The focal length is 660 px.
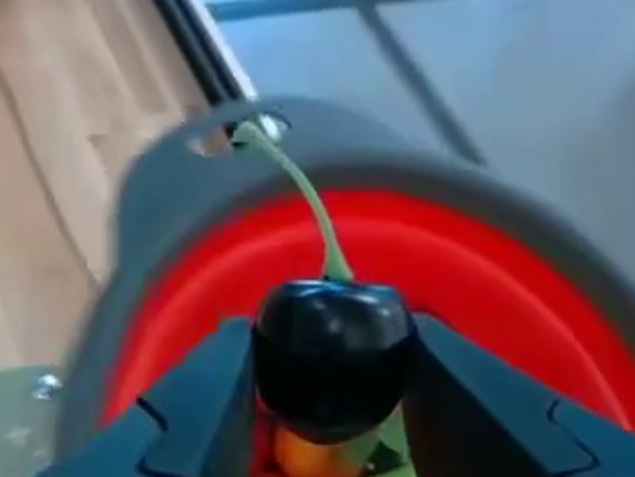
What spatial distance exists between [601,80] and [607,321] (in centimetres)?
224.5

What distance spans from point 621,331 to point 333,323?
6.68 inches

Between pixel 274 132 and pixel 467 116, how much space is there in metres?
1.792

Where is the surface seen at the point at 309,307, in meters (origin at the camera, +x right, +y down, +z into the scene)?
(-0.001, 0.010, 0.097)

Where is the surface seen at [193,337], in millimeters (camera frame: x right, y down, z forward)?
(-38, 31, 202)

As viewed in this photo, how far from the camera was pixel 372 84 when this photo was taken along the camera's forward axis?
1859 mm

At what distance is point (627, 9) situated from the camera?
8.351ft

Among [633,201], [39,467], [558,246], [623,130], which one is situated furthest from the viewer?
[623,130]

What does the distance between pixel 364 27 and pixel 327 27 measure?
0.123 metres

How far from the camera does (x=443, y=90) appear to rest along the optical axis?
1.945m

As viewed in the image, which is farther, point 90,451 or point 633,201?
point 633,201

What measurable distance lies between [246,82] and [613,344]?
35.3 centimetres

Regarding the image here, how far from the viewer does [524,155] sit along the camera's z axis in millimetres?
1912

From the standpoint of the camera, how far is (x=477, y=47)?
2110 millimetres

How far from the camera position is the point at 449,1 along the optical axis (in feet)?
7.203

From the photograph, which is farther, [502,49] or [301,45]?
[502,49]

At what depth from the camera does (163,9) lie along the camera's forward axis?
0.526 m

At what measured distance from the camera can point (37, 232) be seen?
1.292 ft

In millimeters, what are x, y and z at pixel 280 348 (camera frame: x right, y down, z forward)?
(-5, 16, 96)

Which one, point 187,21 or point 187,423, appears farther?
point 187,21

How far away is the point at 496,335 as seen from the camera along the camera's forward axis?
0.247m

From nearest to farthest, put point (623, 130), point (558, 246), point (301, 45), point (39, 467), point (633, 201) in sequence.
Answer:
point (558, 246)
point (39, 467)
point (301, 45)
point (633, 201)
point (623, 130)

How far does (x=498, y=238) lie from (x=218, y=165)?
106mm
